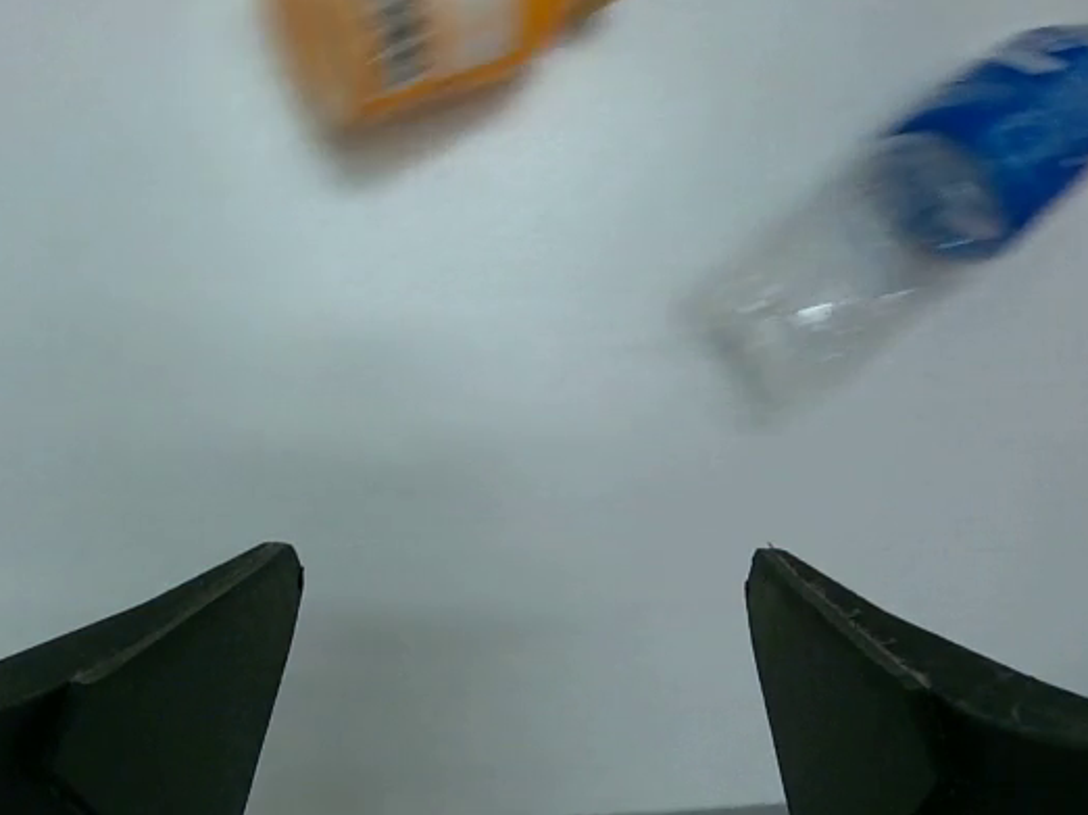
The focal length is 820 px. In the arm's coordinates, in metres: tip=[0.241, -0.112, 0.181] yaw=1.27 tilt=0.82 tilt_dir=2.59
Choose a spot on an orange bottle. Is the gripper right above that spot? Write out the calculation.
Orange bottle: pixel (430, 38)
Spot straight below the gripper: (425, 474)
Offset right in the picture ≈ -0.003 m
Offset up in the picture ≈ 0.135 m
Picture right, in the arm's axes = (cos(yaw), sin(yaw)) = (cos(1.27), sin(1.27)) = (0.296, 0.955)
Picture up, in the arm's axes = (-sin(yaw), cos(yaw)) = (-0.955, 0.296)
Move = offset right × picture right + offset up × picture up = -0.003 × (0.296, 0.955) + 0.135 × (-0.955, 0.296) = (-0.130, 0.037) m
Target = tip + move = (0.241, -0.112) + (-0.130, 0.037) = (0.111, -0.075) m
Distance to move = √((-0.130)² + 0.037²) = 0.135 m
Lined up (within 0.02 m)? 0.135 ≥ 0.02, so no
